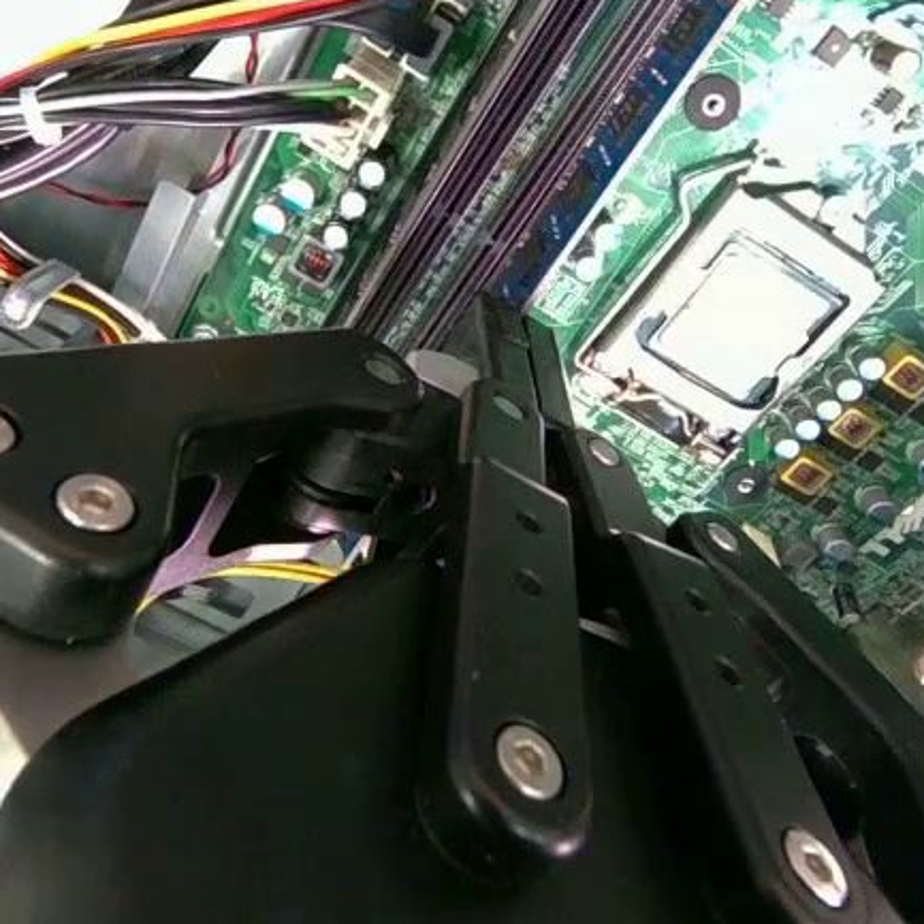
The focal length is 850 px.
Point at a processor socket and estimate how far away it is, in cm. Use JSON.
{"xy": [754, 293], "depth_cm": 20.2}
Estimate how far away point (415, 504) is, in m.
0.117
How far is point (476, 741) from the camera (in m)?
0.064
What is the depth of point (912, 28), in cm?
17.0
